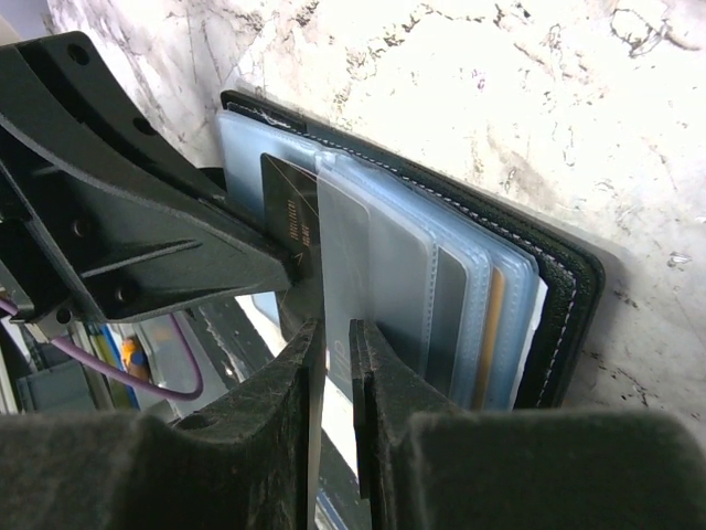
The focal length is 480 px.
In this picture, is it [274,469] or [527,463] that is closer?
[527,463]

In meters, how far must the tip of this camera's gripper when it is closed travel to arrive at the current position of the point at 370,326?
0.02

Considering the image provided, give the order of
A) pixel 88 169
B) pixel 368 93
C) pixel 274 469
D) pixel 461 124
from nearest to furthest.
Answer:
pixel 274 469
pixel 461 124
pixel 368 93
pixel 88 169

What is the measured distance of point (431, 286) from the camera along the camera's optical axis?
4.44 inches

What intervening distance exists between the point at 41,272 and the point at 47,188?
34 mm

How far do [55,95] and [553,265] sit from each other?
175mm

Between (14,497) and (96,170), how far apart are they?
0.497 feet

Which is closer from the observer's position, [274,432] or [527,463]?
[527,463]

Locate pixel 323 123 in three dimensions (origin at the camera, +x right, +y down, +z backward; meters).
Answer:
(-0.009, -0.044, -0.150)

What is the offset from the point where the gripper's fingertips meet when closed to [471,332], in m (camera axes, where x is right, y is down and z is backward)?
(0.030, -0.004, 0.042)

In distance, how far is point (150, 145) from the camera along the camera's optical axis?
0.18 meters

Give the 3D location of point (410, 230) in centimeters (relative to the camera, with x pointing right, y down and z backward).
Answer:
(1.4, -0.8, -11.3)

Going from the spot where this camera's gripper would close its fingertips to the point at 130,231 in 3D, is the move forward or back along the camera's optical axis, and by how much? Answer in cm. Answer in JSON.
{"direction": "forward", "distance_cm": 3.0}

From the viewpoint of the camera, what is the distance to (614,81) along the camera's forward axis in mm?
76

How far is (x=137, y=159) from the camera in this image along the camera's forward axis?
0.18 metres

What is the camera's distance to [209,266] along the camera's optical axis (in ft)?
0.59

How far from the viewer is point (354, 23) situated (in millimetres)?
123

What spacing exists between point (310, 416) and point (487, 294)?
0.04 m

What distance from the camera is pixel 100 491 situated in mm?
31

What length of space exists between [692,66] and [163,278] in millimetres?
176

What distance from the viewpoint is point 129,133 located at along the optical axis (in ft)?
0.58

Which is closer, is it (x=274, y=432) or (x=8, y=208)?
(x=274, y=432)

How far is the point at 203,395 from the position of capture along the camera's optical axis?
482 millimetres

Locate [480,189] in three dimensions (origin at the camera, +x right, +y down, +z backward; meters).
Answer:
(0.029, -0.017, -0.107)

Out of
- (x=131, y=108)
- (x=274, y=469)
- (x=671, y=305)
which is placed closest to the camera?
(x=274, y=469)

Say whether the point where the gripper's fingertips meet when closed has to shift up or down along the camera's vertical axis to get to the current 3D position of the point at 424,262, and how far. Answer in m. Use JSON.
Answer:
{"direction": "up", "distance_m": 0.020}

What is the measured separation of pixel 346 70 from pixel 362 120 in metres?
0.01
